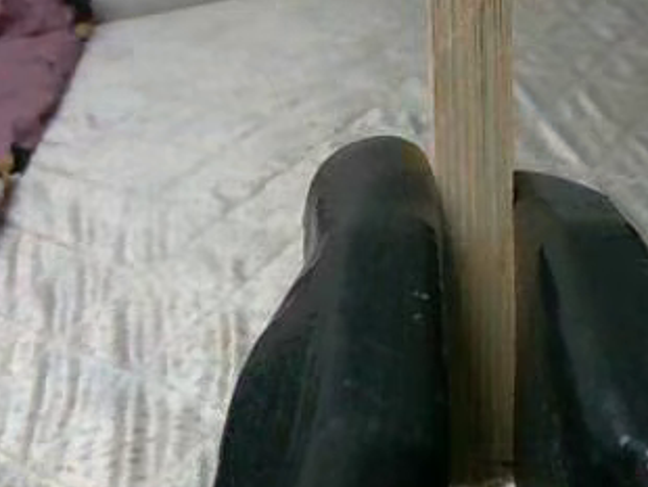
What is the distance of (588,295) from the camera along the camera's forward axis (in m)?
0.07

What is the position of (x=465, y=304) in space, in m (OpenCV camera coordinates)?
(0.014, 0.006, 0.082)

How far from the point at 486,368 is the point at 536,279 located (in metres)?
0.01

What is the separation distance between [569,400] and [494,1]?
0.04m

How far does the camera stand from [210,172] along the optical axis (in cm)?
91.1

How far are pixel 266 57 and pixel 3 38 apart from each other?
16.14 inches

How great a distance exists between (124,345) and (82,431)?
0.09m

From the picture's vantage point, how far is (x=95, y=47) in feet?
4.22

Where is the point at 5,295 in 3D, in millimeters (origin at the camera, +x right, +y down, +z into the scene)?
(-283, 44, 799)

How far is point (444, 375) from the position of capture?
0.07 metres

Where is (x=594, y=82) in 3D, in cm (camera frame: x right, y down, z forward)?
(30.4, -18.0, 91.5)

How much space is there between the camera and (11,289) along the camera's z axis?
0.81 m

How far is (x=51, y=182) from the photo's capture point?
0.96 metres

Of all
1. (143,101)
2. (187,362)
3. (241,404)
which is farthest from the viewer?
(143,101)

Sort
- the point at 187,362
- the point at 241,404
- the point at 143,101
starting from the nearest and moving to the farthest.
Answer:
the point at 241,404 < the point at 187,362 < the point at 143,101

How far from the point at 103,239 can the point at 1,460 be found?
10.21 inches

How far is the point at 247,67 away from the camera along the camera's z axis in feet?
3.67

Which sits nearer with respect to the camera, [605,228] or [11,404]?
[605,228]

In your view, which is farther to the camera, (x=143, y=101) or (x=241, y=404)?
(x=143, y=101)

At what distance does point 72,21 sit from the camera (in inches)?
50.13

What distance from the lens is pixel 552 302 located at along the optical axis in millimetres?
70
